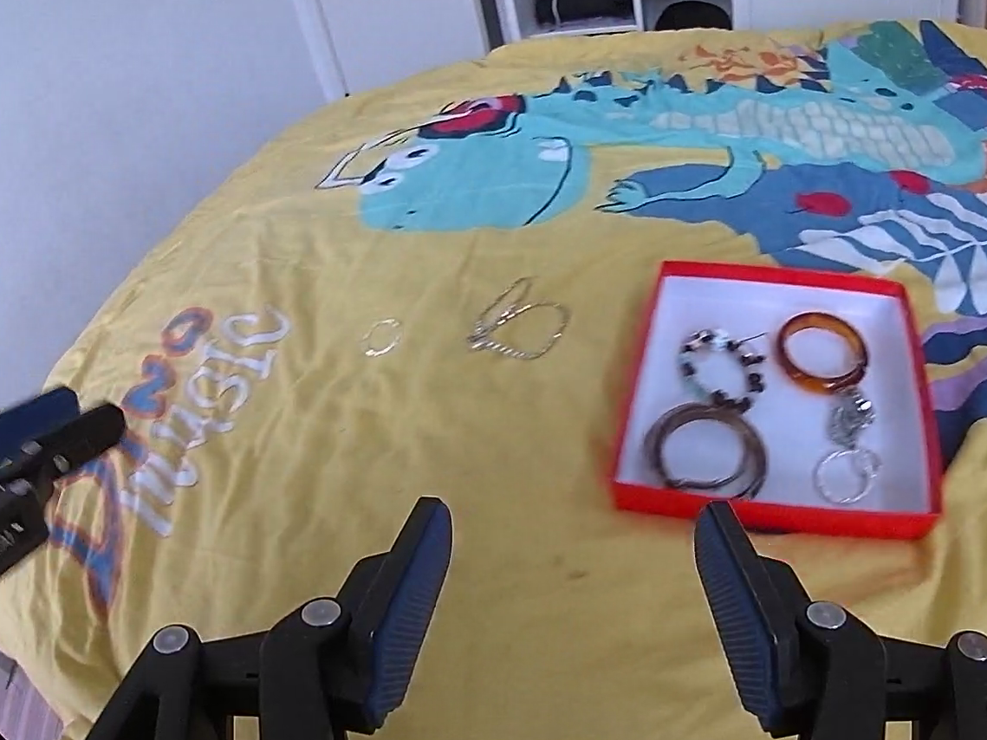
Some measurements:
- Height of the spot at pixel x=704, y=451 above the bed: 0.0cm
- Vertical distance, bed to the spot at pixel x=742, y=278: 2.2cm
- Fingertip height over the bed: 17.7cm
